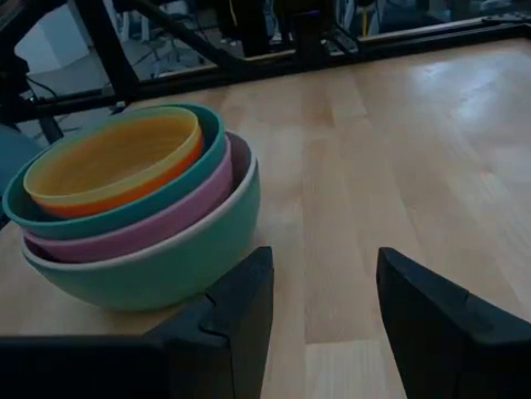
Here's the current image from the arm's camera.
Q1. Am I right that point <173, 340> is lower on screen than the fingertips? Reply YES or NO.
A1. YES.

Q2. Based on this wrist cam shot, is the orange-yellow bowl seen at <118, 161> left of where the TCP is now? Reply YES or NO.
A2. YES

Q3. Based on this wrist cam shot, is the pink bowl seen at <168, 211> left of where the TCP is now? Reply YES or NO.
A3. YES

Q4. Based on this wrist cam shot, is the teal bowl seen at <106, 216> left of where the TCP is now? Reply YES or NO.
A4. YES

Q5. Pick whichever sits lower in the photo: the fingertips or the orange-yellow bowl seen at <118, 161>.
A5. In the photo, the fingertips appear lower than the orange-yellow bowl seen at <118, 161>.

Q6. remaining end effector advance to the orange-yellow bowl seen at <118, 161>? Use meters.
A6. Approximately 0.194 m.

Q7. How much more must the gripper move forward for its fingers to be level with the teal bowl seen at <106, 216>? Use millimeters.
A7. About 85 mm along the axis.

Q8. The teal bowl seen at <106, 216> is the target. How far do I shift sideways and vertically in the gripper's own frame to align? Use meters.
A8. Move the gripper 0.108 m to the left and 0.021 m down.

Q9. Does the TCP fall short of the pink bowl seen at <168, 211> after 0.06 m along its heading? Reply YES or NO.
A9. YES

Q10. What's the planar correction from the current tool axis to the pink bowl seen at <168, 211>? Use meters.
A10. To line the gripper up with the pink bowl seen at <168, 211> in its own frame, it should move 0.078 m to the left and 0.022 m down.

